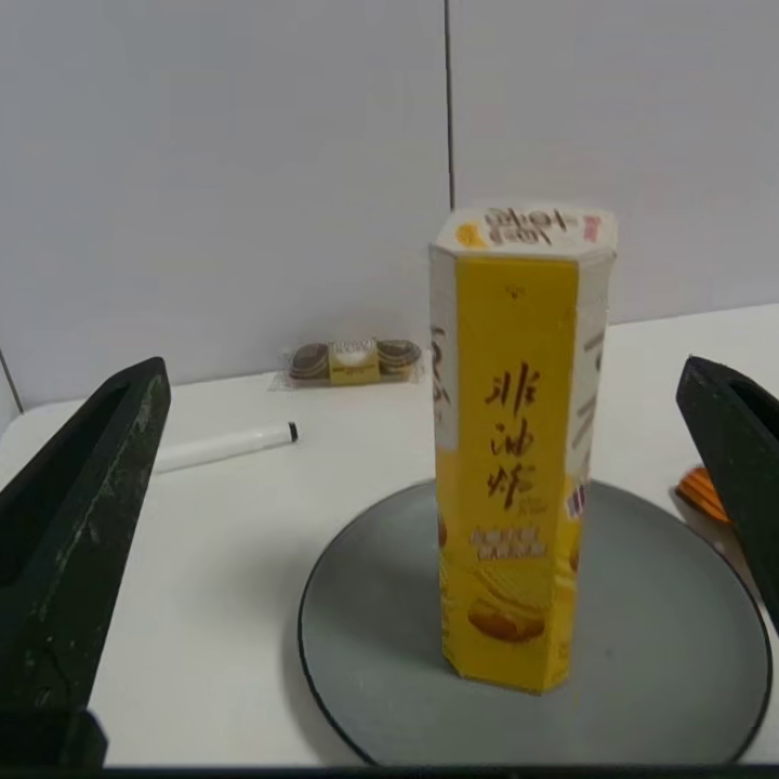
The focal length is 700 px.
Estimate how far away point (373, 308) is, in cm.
63.9
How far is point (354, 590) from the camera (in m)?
0.377
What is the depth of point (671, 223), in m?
0.632
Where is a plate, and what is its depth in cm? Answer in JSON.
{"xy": [682, 649], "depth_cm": 32.9}
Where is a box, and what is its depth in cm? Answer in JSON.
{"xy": [517, 456], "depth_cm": 25.2}
